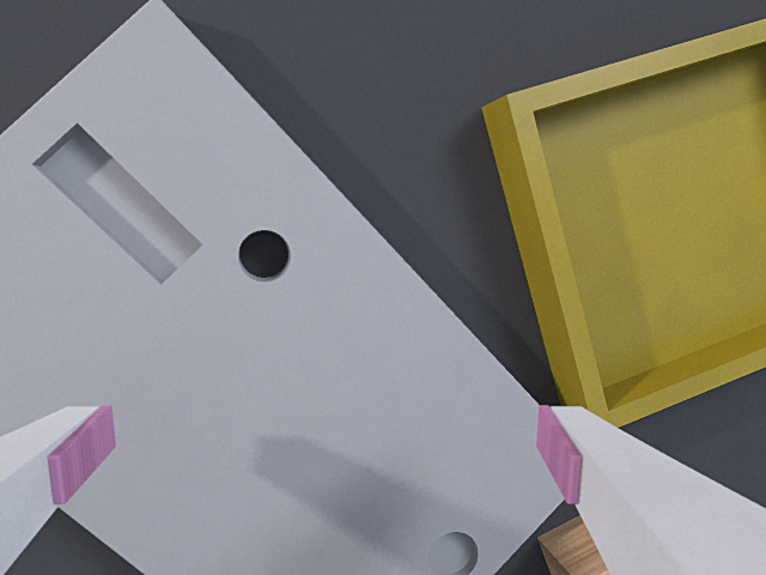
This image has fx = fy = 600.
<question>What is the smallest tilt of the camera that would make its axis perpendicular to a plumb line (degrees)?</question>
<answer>76</answer>
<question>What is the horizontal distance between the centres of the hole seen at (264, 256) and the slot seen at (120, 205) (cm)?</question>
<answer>3.4</answer>
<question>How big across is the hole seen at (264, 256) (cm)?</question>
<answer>1.3</answer>
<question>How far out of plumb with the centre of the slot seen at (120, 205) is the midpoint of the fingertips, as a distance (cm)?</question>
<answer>6.3</answer>
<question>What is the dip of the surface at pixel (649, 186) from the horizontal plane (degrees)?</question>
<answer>0</answer>
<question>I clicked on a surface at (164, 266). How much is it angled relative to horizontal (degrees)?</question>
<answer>0</answer>
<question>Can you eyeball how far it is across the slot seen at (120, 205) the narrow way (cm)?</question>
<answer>1.3</answer>
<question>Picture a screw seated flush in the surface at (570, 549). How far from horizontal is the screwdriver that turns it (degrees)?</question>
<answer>0</answer>
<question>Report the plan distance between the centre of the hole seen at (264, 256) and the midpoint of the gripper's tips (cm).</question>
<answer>3.5</answer>
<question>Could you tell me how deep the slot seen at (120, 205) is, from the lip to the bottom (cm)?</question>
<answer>0.6</answer>
